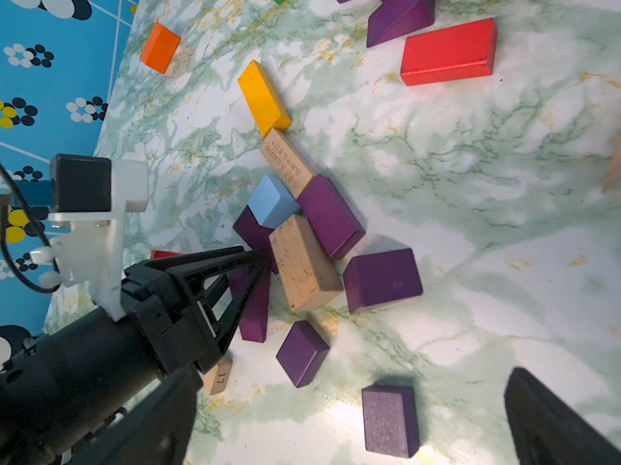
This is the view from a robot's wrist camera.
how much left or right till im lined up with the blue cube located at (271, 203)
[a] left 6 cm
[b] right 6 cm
a
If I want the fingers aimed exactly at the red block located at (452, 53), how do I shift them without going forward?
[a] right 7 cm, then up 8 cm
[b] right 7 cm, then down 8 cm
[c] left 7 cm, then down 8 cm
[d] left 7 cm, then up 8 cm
a
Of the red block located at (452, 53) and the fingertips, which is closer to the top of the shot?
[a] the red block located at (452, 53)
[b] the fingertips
a
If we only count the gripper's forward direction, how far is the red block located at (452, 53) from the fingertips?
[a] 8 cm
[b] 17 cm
b
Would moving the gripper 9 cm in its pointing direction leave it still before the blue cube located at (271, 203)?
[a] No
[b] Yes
b
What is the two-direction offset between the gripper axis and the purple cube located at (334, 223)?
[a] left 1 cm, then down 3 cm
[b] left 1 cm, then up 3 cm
a
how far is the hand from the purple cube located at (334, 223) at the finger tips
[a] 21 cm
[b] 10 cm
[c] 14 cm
c
